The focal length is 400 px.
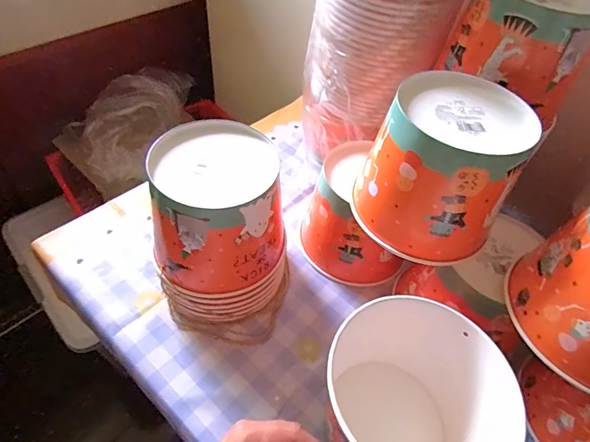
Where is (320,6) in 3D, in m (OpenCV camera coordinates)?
(0.032, -0.277, 0.514)

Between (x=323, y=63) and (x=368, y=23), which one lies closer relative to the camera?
(x=368, y=23)

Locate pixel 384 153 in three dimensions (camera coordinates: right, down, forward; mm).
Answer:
(87, -66, 386)

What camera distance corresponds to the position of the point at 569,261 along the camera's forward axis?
33.0 centimetres

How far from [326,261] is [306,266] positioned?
35 millimetres

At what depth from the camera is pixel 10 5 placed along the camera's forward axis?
0.92 m

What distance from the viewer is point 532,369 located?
471 millimetres

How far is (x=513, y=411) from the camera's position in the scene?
333mm

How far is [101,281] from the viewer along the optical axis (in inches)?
20.54

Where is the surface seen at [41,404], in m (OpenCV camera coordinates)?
(-0.720, 0.521, 1.128)

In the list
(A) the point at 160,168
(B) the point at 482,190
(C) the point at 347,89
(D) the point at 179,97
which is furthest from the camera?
(D) the point at 179,97

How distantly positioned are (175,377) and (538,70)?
0.51m

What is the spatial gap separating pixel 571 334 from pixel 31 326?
1.38 meters

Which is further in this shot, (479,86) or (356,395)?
(356,395)

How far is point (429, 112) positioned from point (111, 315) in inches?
16.96

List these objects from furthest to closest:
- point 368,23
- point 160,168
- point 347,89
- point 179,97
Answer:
1. point 179,97
2. point 347,89
3. point 368,23
4. point 160,168

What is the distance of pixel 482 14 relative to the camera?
1.371 feet

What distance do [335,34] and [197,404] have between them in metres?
0.46

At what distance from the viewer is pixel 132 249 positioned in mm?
554

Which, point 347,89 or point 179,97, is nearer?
point 347,89

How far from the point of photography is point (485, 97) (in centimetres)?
39.9

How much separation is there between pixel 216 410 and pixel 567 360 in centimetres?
34.3

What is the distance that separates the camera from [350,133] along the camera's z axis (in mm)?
577
